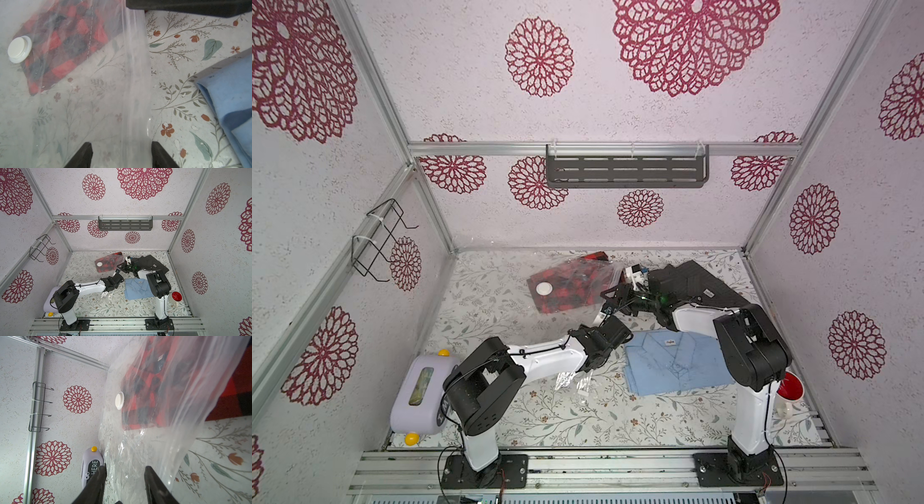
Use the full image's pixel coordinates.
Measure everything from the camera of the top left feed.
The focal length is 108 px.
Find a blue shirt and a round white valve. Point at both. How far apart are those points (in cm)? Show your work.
Blue shirt: pixel (247, 97), depth ≈ 12.1 cm
Round white valve: pixel (20, 48), depth ≈ 22.7 cm
Difference across the image ≈ 36.8 cm
Depth difference = 22.7 - 12.1 = 10.6 cm
Total distance = √(difference across the image² + depth difference²) = √(36.8² + 10.6²) = 38.3 cm
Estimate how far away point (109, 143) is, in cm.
15.7
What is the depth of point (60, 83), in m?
0.210
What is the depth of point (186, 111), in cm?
13.7
